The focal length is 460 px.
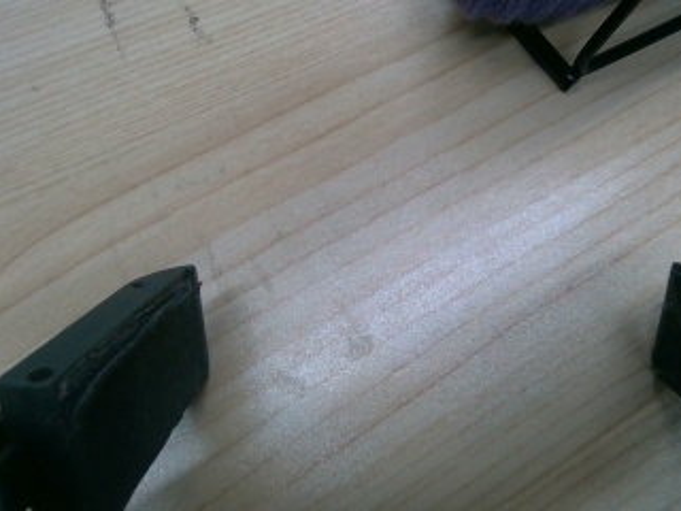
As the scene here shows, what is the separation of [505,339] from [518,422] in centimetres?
1.8

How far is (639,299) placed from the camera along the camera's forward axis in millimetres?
99

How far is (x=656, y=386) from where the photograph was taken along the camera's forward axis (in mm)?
96

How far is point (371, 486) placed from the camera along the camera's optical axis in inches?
3.77

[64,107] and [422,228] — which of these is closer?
[422,228]

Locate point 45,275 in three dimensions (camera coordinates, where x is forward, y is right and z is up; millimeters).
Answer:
(115, -69, -5)

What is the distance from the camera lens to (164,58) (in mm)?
132

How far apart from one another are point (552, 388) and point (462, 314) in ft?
0.082

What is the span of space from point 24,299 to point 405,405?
0.300ft

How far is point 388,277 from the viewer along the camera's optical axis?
0.107 metres

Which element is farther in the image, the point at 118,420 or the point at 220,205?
the point at 220,205

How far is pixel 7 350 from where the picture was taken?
11.0 centimetres

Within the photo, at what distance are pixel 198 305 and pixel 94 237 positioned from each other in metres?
0.047

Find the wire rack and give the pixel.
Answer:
[569,71]

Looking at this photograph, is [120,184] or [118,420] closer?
[118,420]

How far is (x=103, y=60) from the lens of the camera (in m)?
0.133

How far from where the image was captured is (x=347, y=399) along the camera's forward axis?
0.101 meters

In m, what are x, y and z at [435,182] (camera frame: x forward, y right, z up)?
(0.112, 0.024, 0.018)
